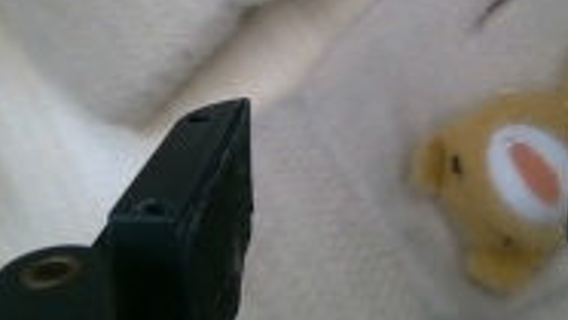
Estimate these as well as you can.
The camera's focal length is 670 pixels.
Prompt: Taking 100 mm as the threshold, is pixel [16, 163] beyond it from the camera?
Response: yes

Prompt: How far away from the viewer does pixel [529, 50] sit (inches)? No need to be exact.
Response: 7 in

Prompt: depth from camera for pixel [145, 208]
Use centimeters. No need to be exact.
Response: 7 cm

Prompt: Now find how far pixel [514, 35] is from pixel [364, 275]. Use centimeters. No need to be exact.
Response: 8 cm

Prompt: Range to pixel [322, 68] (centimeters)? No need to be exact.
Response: 19 cm

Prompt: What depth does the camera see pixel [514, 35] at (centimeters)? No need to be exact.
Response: 18 cm

